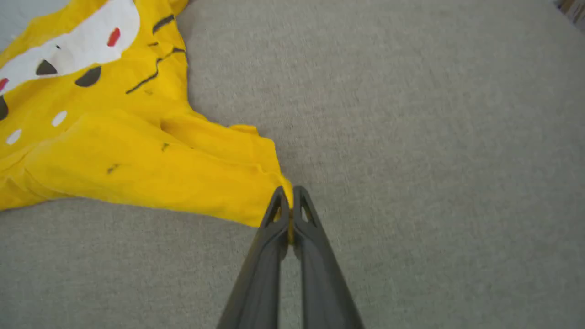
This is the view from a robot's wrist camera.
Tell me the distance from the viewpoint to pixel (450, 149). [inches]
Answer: approx. 6.2 inches
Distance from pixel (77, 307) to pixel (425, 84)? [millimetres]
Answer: approx. 327 millimetres
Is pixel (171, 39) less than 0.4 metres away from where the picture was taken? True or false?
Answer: true
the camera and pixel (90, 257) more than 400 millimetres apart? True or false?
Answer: false
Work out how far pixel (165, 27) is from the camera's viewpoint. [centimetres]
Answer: approx. 21.0 centimetres
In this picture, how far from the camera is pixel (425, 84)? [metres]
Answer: approx. 0.173 metres
